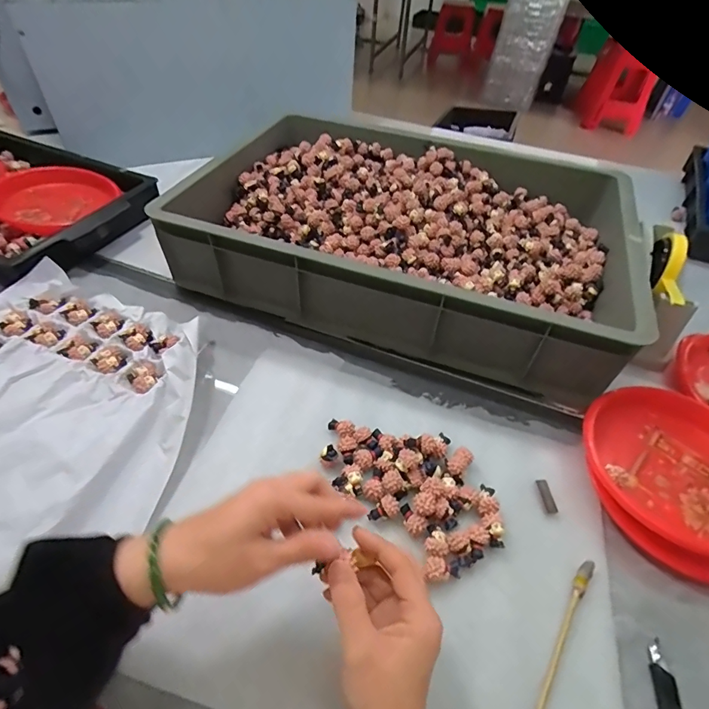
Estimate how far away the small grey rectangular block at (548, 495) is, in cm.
42.6
